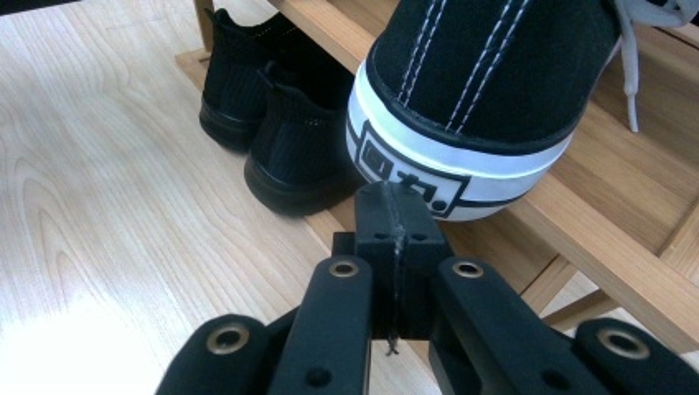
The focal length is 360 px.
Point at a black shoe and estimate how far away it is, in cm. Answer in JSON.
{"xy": [302, 176], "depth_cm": 29.2}
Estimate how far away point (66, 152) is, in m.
0.34
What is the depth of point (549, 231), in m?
0.13
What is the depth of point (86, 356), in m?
0.25
